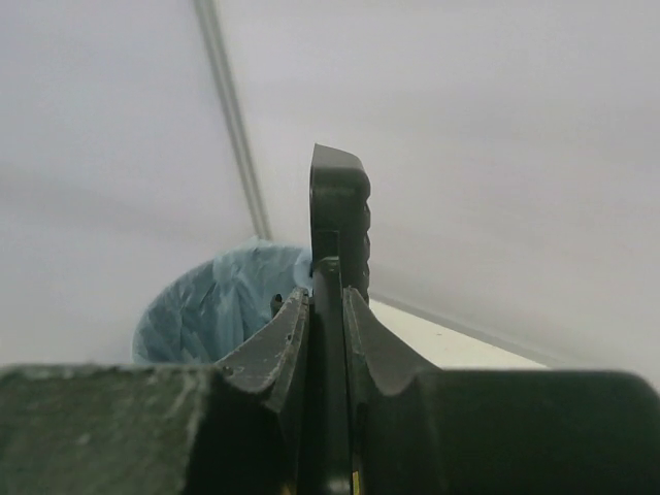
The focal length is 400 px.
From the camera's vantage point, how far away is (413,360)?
8.2cm

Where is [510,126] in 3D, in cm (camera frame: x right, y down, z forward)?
(23.1, -16.0, 51.2)

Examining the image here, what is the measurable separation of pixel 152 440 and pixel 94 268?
0.771 meters

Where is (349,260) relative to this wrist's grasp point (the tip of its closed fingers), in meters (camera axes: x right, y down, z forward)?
(0.009, -0.013, 0.028)

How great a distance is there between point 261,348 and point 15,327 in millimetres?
719

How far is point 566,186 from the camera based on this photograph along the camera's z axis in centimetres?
50.6

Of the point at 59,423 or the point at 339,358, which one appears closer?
the point at 59,423

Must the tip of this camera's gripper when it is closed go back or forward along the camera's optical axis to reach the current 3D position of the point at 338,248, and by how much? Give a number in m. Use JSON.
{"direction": "forward", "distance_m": 0.022}

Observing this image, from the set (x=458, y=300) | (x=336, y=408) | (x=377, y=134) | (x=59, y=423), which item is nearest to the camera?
(x=59, y=423)

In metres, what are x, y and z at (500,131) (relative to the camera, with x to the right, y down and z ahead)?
(0.222, -0.156, 0.523)

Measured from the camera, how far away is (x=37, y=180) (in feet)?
1.934

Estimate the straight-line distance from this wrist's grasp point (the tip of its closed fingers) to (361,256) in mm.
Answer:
36

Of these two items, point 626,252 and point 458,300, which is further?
point 458,300

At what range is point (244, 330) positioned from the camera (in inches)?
21.20

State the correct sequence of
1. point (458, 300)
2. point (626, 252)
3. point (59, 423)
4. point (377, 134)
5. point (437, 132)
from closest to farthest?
point (59, 423)
point (626, 252)
point (437, 132)
point (377, 134)
point (458, 300)

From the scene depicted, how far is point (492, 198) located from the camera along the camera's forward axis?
0.578 m

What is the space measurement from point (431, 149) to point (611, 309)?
1.102ft

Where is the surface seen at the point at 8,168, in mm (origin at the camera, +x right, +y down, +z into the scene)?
(-453, -115, 557)

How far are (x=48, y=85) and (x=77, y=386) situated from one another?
0.704 meters

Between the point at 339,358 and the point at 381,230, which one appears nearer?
the point at 339,358

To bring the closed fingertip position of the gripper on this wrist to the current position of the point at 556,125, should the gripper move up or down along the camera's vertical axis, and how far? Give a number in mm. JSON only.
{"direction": "up", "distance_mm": 169}

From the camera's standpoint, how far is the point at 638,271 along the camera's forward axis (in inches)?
19.77

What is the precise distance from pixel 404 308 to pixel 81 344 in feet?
1.963

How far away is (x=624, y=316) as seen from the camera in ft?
1.774

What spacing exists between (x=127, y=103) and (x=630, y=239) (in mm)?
764

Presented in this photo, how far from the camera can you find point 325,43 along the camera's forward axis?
2.040 ft

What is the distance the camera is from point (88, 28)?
0.588 m
